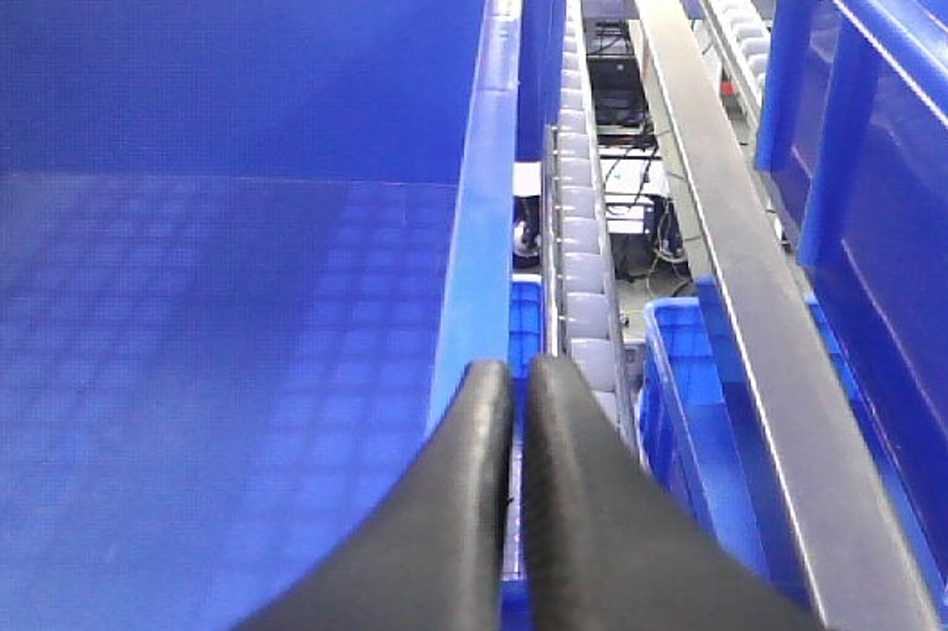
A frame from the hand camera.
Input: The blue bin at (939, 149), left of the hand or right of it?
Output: Right
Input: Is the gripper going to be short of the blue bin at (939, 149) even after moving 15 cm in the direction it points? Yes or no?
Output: Yes
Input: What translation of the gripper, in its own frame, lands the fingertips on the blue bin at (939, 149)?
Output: 15.3 cm right, 3.1 cm down and 20.1 cm forward
